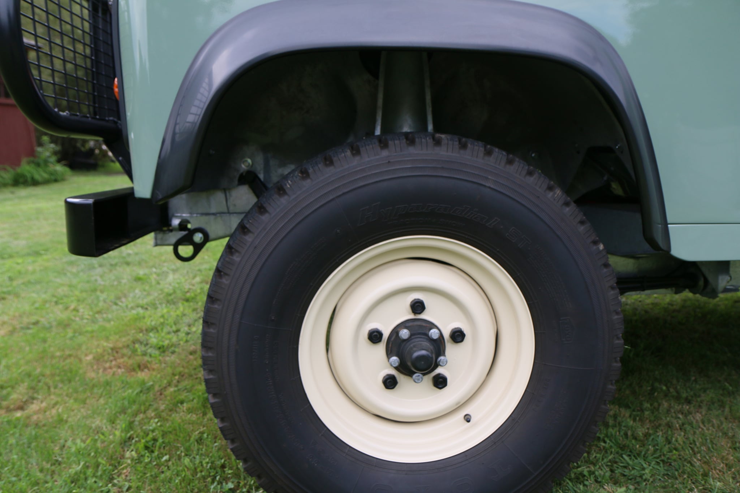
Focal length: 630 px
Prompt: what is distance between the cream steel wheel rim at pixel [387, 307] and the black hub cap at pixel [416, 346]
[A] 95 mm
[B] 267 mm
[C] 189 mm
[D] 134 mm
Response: [A] 95 mm

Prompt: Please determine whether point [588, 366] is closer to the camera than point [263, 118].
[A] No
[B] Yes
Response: [B] Yes

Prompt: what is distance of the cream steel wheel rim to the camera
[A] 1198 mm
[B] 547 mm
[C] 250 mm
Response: [A] 1198 mm

